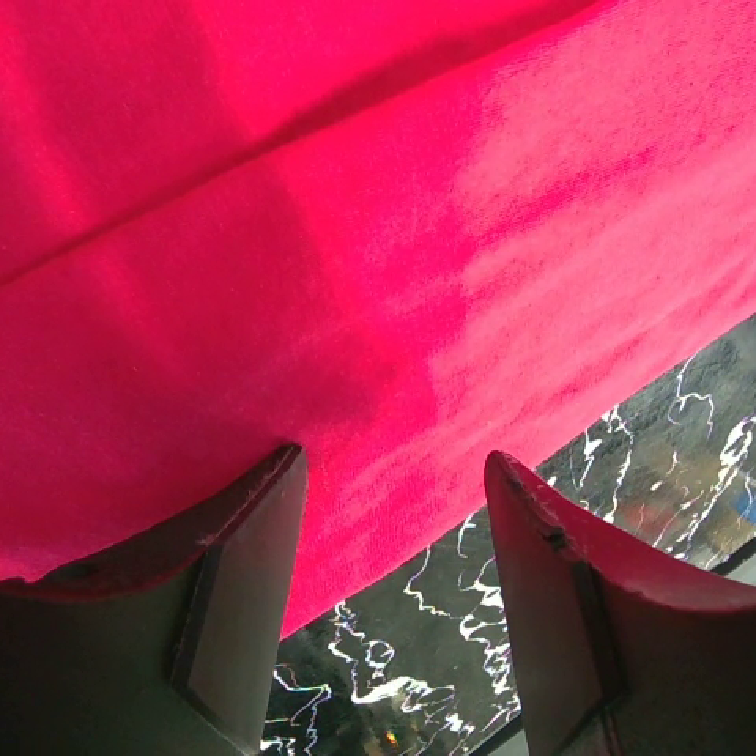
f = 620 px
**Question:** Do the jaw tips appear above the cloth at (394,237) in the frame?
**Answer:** No.

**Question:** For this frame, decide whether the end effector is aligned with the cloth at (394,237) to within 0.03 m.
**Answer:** No

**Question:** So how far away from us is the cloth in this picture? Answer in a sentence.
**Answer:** The camera is 0.120 m from the cloth.

